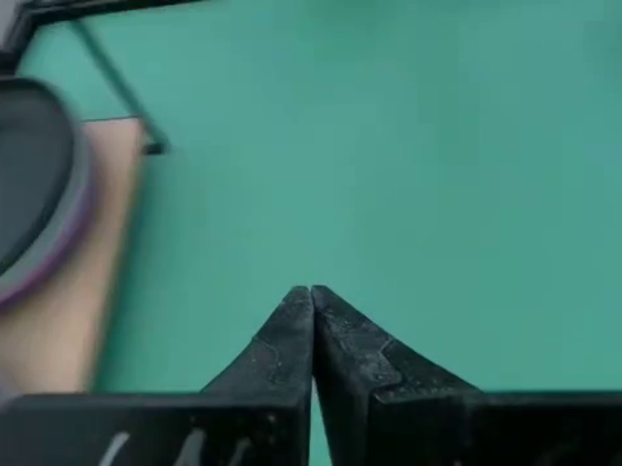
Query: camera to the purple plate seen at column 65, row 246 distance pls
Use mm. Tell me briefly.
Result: Maybe 262 millimeters.
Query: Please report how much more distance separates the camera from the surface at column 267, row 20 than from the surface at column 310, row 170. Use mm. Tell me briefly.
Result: Around 87 millimeters deeper.
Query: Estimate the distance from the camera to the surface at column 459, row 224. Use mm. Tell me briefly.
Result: Looks like 327 millimeters.
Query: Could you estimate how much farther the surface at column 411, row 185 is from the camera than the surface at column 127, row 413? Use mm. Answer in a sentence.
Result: My estimate is 312 millimeters.
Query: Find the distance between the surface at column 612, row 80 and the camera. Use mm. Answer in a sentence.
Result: It's 369 millimeters away.
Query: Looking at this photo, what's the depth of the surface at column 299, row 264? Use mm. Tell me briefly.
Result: Estimated at 326 millimeters.
